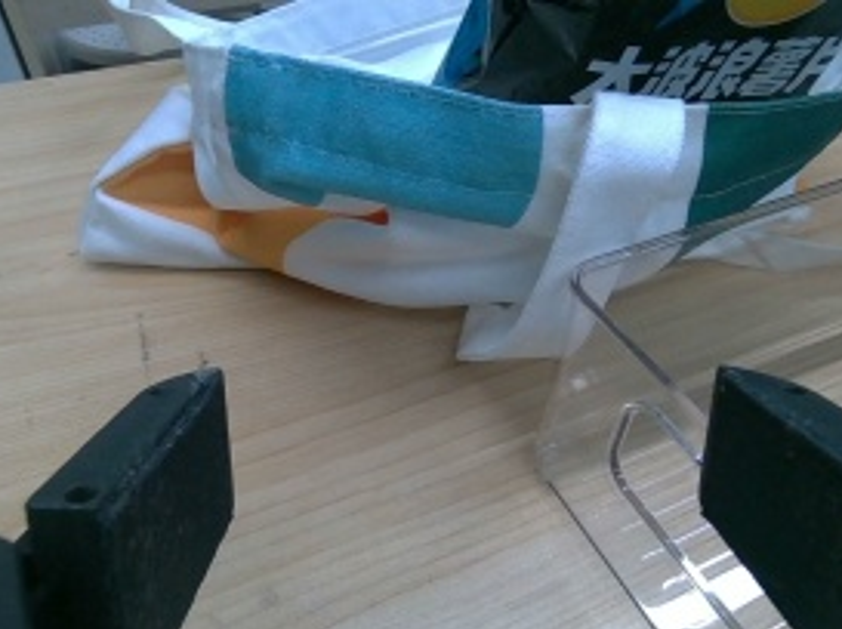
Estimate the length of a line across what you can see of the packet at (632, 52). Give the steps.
True size ~ 12.8 cm
Edge pixels: (451, 52), (837, 52)
Apparent size = 837 - 451 = 386 px
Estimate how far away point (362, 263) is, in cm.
23.7
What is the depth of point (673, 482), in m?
0.219
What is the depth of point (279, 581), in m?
0.194
